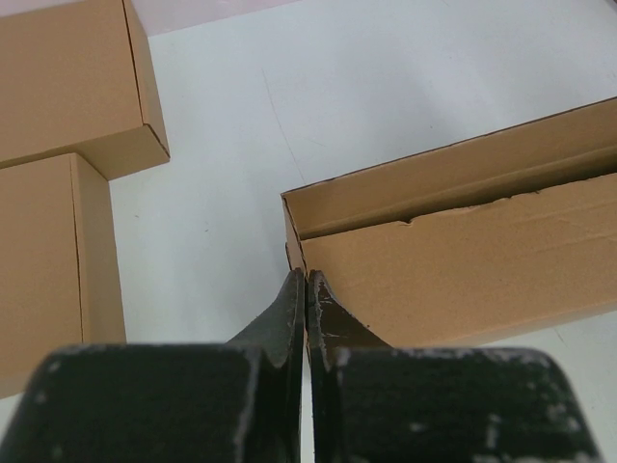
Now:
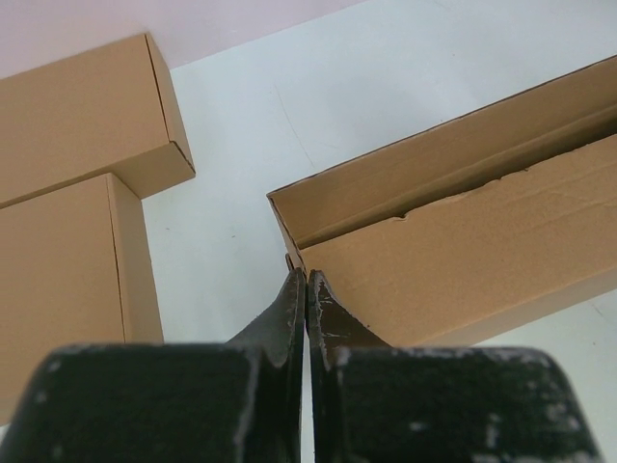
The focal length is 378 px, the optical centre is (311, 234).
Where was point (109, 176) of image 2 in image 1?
[73, 156]
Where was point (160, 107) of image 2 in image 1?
[135, 83]
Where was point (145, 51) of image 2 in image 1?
[120, 16]
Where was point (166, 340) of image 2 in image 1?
[128, 335]
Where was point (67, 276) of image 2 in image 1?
[20, 265]
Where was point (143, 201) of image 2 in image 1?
[110, 183]
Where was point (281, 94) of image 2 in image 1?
[268, 79]
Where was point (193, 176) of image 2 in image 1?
[167, 160]
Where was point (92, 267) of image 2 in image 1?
[49, 257]
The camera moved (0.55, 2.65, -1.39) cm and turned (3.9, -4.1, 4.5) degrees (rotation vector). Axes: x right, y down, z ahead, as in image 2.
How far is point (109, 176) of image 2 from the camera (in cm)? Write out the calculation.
In image 1: (73, 156)
Lens distortion: small
With the camera's turn undone = (73, 156) rotated by (-3.9, 4.1, -4.5) degrees = (107, 202)
Parallax in y = 202 − 176 = 26 px
Pixels from centre = 202 − 234 = -32 px
Depth = (focal length × move down − pixels from centre × move ahead) ÷ parallax = (378 × 2.65 − (-32) × (-1.39)) ÷ 26 = (1001.7 − 44.48) ÷ 26 = 957.22 ÷ 26 = 36.8 cm
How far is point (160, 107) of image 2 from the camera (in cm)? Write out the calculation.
In image 1: (135, 83)
Lens distortion: small
With the camera's turn undone = (135, 83) rotated by (-3.9, 4.1, -4.5) degrees = (161, 128)
Parallax in y = 128 − 107 = 21 px
Pixels from centre = 128 − 234 = -106 px
Depth = (focal length × move down − pixels from centre × move ahead) ÷ parallax = (378 × 2.65 − (-106) × (-1.39)) ÷ 21 = (1001.7 − 147.34) ÷ 21 = 854.36 ÷ 21 = 40.7 cm
